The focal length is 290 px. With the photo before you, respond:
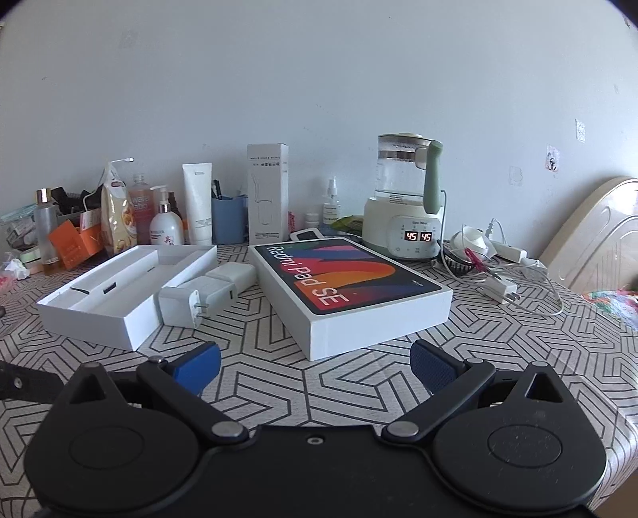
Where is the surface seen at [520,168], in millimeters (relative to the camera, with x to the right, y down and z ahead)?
(620, -326, 692)

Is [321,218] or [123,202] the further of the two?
[321,218]

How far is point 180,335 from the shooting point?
0.290 m

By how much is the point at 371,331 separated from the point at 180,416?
0.762 ft

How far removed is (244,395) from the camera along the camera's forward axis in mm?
214

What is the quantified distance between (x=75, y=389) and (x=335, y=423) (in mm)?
168

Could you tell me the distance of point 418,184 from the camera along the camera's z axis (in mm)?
493

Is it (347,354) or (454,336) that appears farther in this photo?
(454,336)

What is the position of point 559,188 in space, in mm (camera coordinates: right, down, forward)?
(824, -298, 712)

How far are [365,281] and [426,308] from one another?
0.245 ft

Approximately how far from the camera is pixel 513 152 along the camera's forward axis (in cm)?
67.4

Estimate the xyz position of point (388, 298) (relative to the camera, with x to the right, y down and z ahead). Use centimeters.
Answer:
(7.4, 2.1, 29.0)

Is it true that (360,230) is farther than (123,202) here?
Yes

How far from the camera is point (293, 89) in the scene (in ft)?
1.947

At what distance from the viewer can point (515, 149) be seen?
2.207ft

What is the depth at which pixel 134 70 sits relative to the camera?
0.522m

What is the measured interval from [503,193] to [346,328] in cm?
74.4

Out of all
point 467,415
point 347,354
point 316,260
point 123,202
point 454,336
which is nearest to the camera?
point 467,415

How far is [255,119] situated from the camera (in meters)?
0.611

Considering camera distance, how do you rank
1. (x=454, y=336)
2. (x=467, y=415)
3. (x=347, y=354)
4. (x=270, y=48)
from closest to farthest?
1. (x=467, y=415)
2. (x=347, y=354)
3. (x=454, y=336)
4. (x=270, y=48)

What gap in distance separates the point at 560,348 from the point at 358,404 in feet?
0.846

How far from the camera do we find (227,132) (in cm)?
61.5

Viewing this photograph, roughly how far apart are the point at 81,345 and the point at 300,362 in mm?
247
